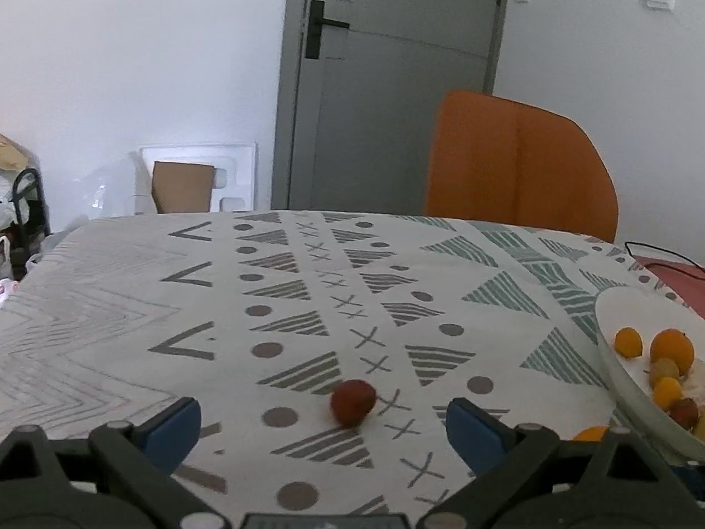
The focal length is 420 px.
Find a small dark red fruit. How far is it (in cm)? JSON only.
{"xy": [352, 400], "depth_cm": 20.7}
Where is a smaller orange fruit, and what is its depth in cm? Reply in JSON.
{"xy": [628, 343], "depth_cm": 26.7}
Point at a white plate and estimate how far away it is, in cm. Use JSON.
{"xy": [640, 310], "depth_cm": 29.7}
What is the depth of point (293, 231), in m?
0.401
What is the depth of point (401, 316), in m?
0.290
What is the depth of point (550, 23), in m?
1.073
